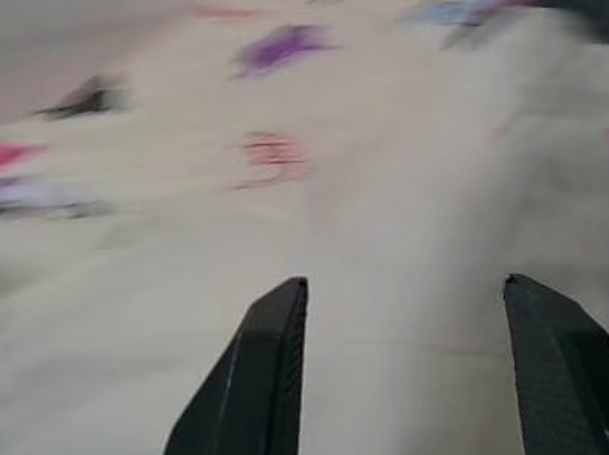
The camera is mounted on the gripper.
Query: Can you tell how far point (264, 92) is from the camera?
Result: 55.9 centimetres
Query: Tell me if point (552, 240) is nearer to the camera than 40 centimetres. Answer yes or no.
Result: yes
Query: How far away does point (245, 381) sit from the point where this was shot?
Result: 8.0 centimetres
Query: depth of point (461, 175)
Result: 24.4 centimetres
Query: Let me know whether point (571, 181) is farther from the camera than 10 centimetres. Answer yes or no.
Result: yes
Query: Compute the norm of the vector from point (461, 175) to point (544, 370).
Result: 16.5 centimetres
